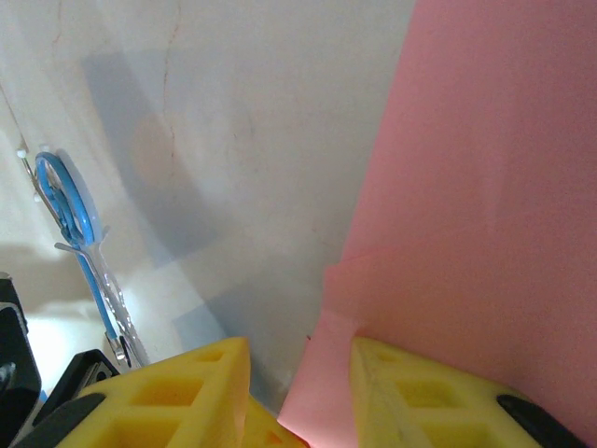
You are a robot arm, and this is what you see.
Prompt: Figure out whether the surface at (354, 328) or the surface at (375, 113) is nearer the camera.
Response: the surface at (375, 113)

Prompt: Say the depth of the surface at (543, 355). Measure in cm. No need to be exact. Write numbers in words.
Response: six centimetres

Prompt: Camera distance of the paper @ (485, 186)? Measure in cm. No need to be exact. Write numbers in words.
Response: six centimetres

Prompt: Estimate how far from the lens the surface at (65, 124) is. Measure in cm. No need to be exact. Write numbers in words.
Response: twenty-eight centimetres

Prompt: Camera-to-surface at (339, 111) range? Measure in cm. No need to be exact. Write numbers in words.
Response: seven centimetres

Prompt: Range to the surface at (326, 184)? Measure in cm. No need to be exact. Write numbers in words.
Response: eight centimetres

Prompt: At what distance from the camera does the surface at (448, 414) appear? Measure in cm. No need to be exact. Write numbers in words.
Response: six centimetres

Prompt: How far is the surface at (326, 184) from the paper @ (485, 186)? Measure in cm. No need to be exact. Write numbers in words.
Response: three centimetres

